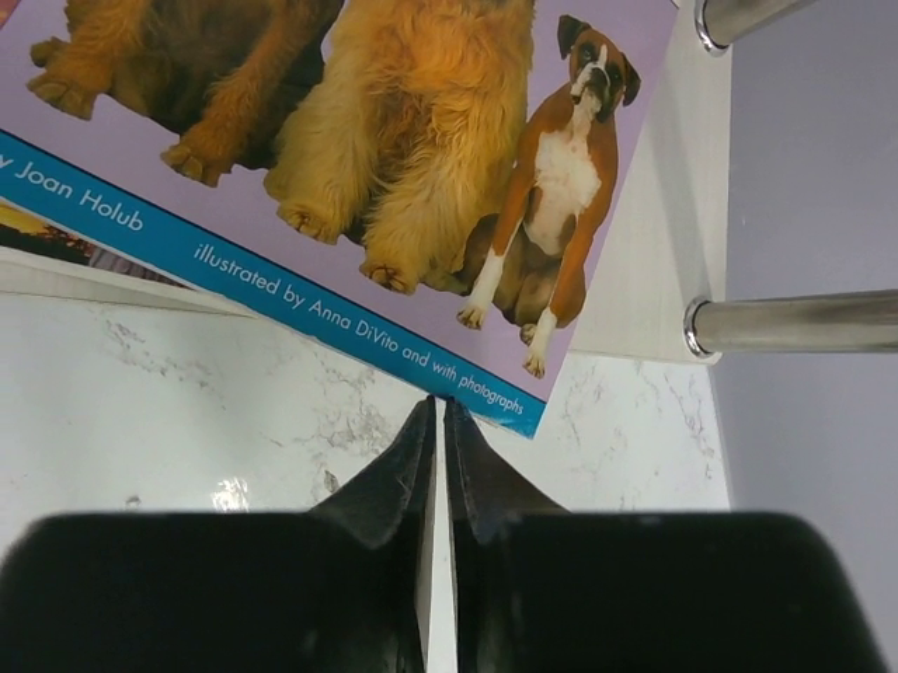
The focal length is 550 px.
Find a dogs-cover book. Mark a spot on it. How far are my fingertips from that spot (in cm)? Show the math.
Where the fingertips would meet: pixel (439, 414), depth ≈ 14.9 cm
Dogs-cover book: pixel (387, 174), depth ≈ 13.9 cm
Ahead = object depth - fingertip depth = 13.9 - 14.9 = -1.0 cm
Right of the fingertips ≈ -1.3 cm
Down from the fingertips ≈ -6.2 cm
Distance = √(ahead² + right² + down²) = √((-1.0)² + (-1.3)² + (-6.2)²) = 6.4 cm
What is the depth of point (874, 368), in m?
0.356
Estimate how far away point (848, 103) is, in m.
0.328
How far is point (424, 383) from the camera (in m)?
0.140
